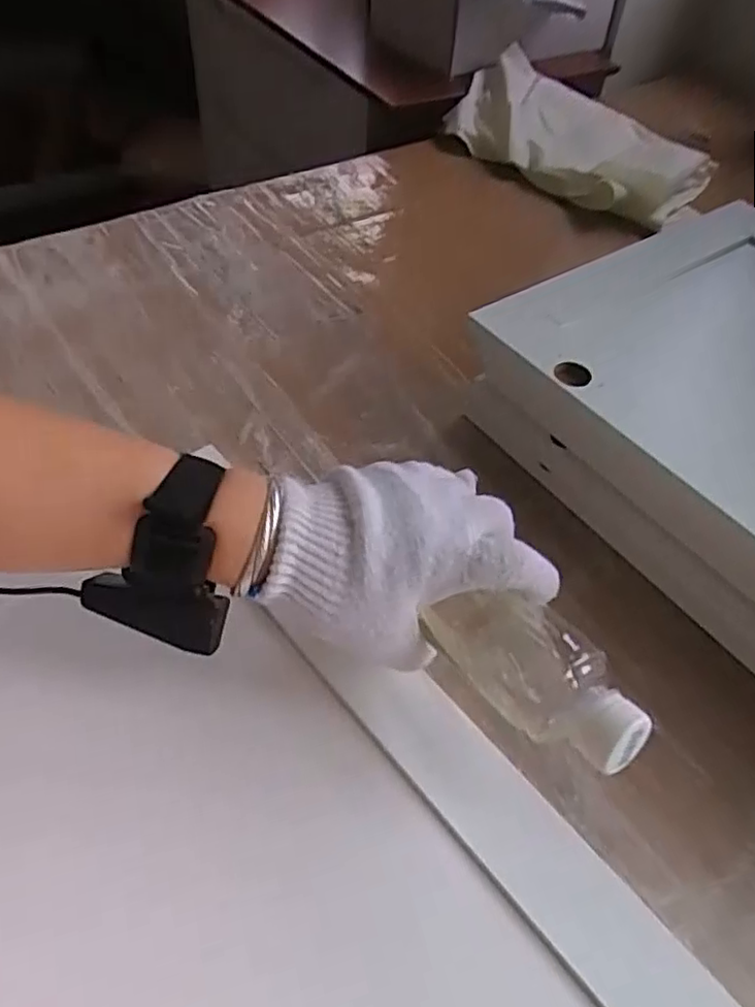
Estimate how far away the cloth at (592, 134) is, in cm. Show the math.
Edge pixels: (470, 86), (685, 211)
Physical size ≈ 31.9 cm
Apparent size = √((685 - 470)² + (211 - 86)²) = 249 px
Focal length ≈ 690 px
Distance from the camera = focal length · physical size / apparent size = 690 · 31.9 / 249 = 88.4 cm
